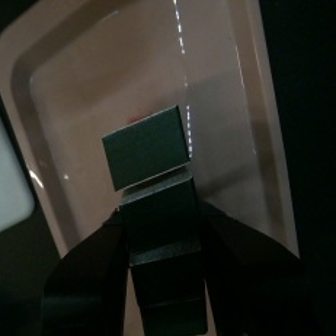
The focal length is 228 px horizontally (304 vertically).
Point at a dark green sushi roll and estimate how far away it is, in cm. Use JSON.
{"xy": [150, 155], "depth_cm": 9.8}
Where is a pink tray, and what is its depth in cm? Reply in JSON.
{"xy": [71, 88], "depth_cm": 16.2}
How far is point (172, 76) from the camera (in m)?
0.157
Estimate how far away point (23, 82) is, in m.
0.158
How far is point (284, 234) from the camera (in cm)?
16.2
